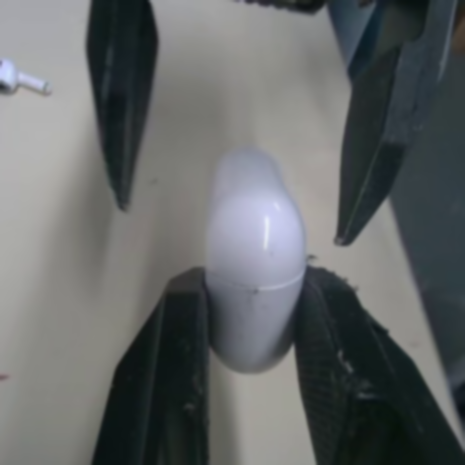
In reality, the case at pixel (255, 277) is 19 millimeters wide.
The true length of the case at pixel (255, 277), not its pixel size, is 50 millimeters.
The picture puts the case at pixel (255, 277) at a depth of 74 millimeters.
